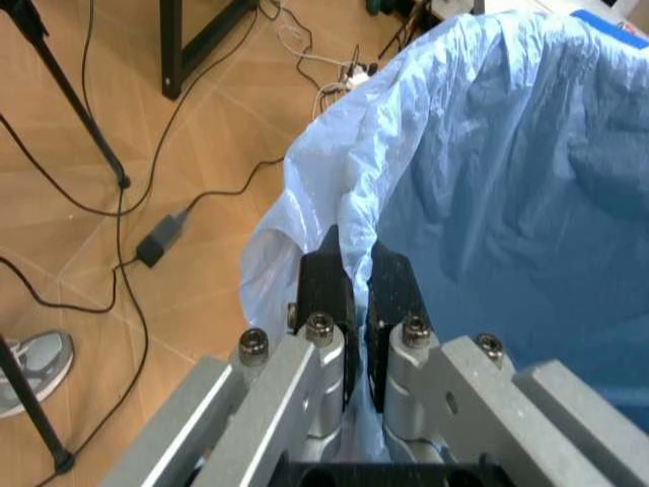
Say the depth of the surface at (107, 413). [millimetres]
746
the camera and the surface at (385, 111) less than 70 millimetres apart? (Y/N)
N
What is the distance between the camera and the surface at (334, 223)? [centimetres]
12.4
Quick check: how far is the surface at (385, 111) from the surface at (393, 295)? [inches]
2.0
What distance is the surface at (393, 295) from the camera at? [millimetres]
94
